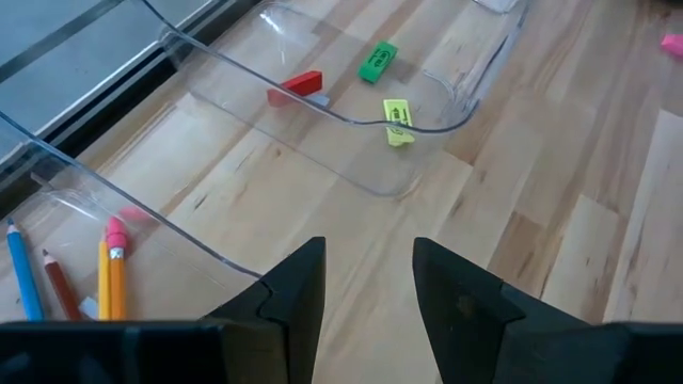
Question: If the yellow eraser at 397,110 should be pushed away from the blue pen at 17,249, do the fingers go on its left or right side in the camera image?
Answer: Left

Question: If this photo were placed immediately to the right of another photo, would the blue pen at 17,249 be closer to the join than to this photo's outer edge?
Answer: Yes

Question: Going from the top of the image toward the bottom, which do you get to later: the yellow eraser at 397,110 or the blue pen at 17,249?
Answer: The blue pen

